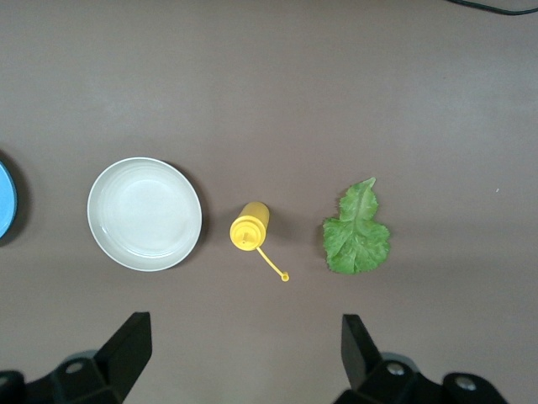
| the green lettuce leaf at [356, 231] lateral side | right |
| the yellow squeeze bottle at [250, 225] height off gripper centerline, wrist view | 0.001 m up |
| the green lettuce leaf at [356, 231] camera depth | 0.546 m |
| range to the yellow squeeze bottle at [250, 225] | 0.420 m |
